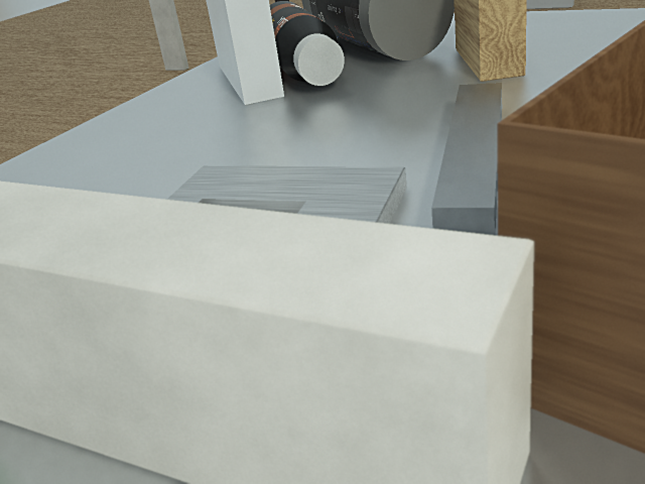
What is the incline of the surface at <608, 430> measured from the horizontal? ~90°.
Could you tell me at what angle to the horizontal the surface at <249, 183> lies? ~0°.
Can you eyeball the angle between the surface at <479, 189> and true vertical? ~90°.
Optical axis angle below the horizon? ~29°.
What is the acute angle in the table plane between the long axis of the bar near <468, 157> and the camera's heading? ~18°.
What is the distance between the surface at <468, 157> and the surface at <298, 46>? ~18.4 centimetres.
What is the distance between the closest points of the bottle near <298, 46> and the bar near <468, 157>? ~8.9 centimetres.
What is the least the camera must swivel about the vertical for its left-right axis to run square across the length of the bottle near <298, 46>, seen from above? ~11°.
